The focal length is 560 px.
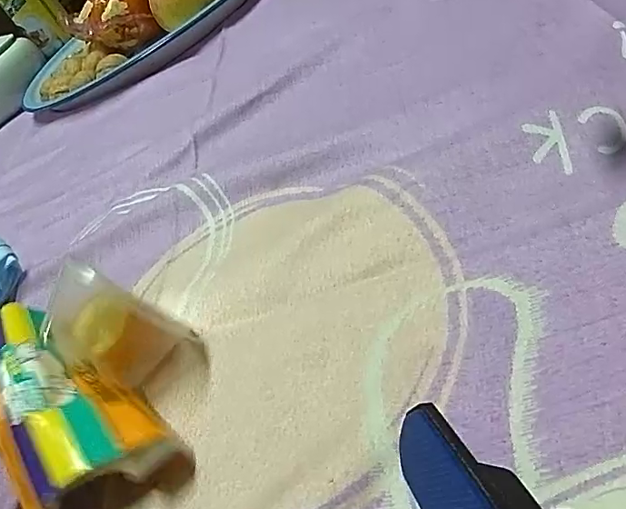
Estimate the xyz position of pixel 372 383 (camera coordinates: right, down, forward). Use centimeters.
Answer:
(1.8, 3.7, 16.0)

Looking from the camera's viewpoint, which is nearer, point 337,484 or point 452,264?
point 337,484

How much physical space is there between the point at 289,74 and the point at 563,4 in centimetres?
16.3

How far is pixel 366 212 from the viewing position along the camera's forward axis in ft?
0.686

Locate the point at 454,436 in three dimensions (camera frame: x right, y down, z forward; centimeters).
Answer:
(2.9, 3.4, 10.2)

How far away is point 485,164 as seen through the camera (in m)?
0.199

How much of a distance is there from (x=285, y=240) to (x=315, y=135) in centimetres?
6.6

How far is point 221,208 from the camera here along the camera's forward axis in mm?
251

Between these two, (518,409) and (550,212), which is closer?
(518,409)

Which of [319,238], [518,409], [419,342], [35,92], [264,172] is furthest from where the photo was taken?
[35,92]

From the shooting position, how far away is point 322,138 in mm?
255

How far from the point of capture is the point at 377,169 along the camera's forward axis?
0.731 ft

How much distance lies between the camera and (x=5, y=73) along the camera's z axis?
1.838ft

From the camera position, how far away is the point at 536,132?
0.197 meters

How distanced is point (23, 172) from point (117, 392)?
1.069 ft

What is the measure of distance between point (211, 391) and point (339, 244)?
0.227ft

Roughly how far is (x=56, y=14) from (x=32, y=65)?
89 mm

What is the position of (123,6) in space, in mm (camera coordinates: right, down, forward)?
(-165, -230, 455)

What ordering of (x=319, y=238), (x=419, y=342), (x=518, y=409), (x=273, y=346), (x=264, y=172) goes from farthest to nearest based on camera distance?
(x=264, y=172) → (x=319, y=238) → (x=273, y=346) → (x=419, y=342) → (x=518, y=409)

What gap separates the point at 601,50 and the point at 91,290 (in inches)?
9.10

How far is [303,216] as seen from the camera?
222 millimetres

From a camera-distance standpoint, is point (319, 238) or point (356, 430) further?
point (319, 238)

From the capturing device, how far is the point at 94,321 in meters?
0.179
